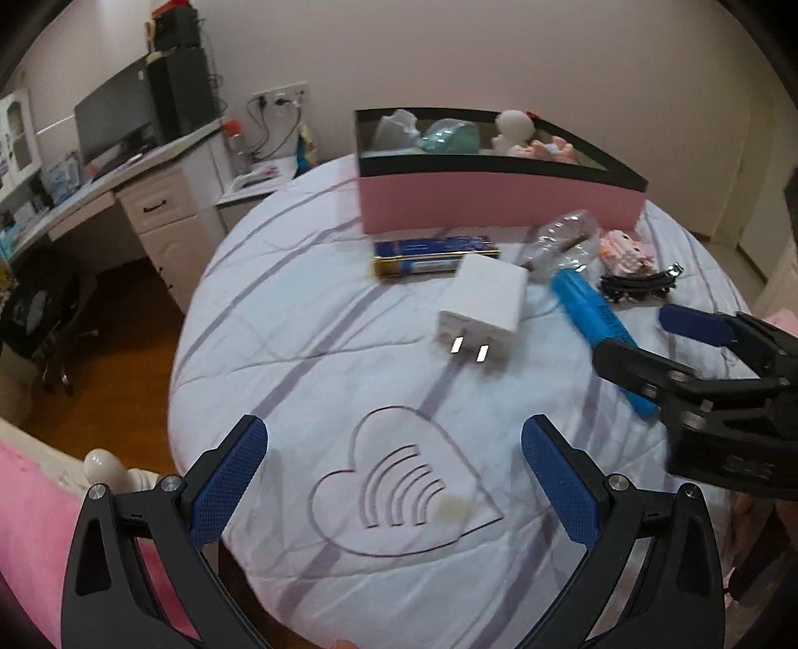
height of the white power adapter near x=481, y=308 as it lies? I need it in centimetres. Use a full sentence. In this pose, the height of the white power adapter near x=481, y=308 is 1.8 cm.
